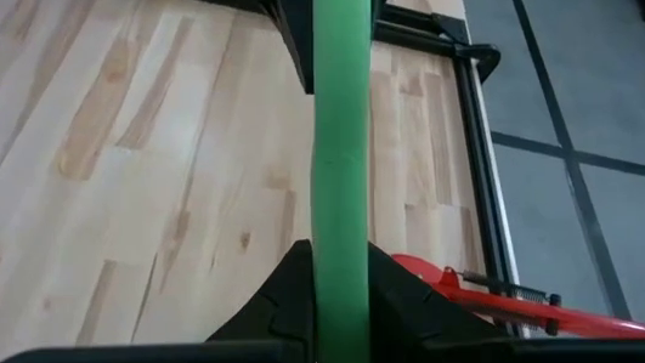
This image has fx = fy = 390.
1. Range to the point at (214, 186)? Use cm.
43.5 centimeters.
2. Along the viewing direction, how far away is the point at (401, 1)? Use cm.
69.6 centimeters.
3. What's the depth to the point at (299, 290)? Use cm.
7.4 centimeters.
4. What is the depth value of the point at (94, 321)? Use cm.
33.7 centimeters.
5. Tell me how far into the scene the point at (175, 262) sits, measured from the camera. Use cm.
38.1 centimeters.
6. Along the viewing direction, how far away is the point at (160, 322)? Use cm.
35.1 centimeters.
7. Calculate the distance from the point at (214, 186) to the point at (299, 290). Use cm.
38.0 centimeters.
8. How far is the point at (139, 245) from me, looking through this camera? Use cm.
38.1 centimeters.
